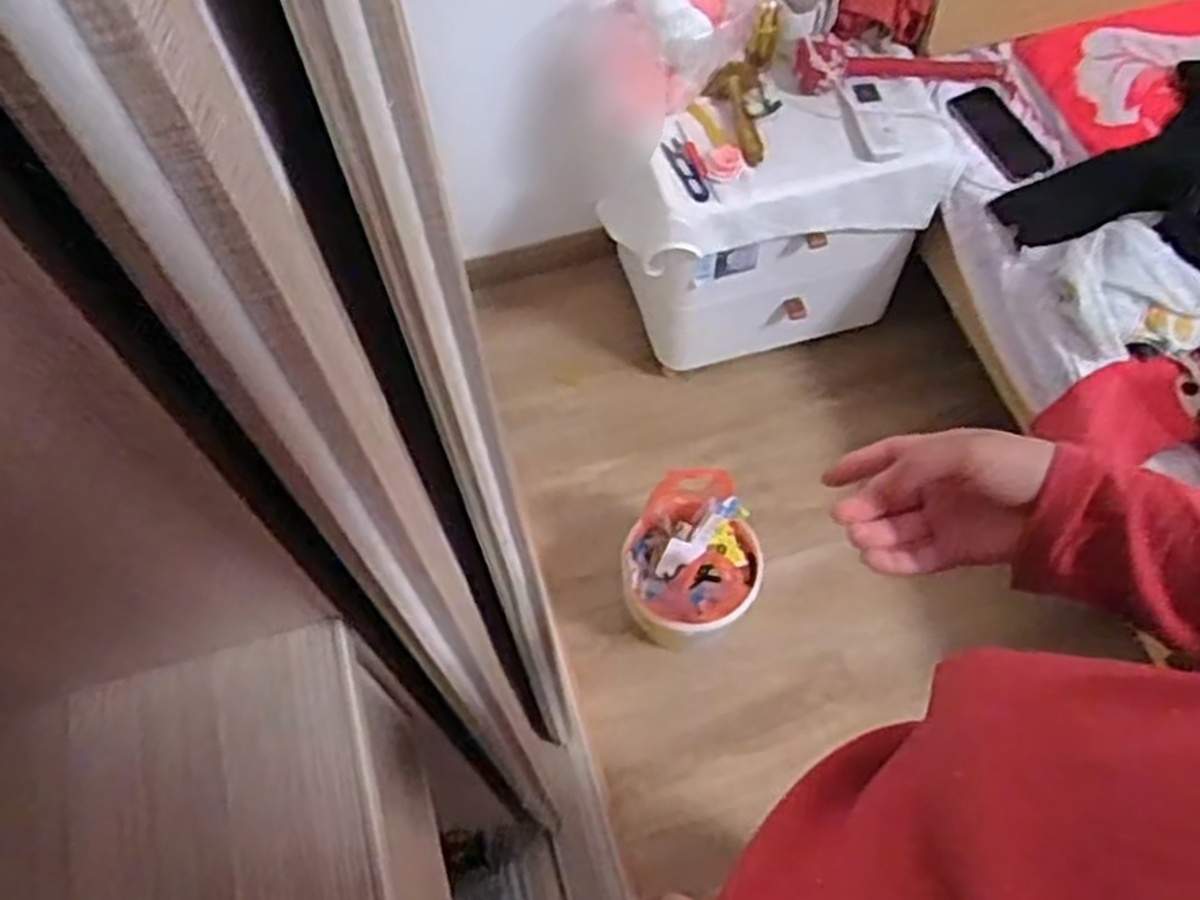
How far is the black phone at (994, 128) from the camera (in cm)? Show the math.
Edge pixels: (963, 93), (1036, 175)
Real size across the line of sight ≈ 15.9 cm
Size in pixels = √((1036 - 963)² + (175 - 93)²) = 110 px
Focal length ≈ 950 px
Depth = focal length × real size / size in pixels = 950 × 15.9 / 110 = 137.3 cm
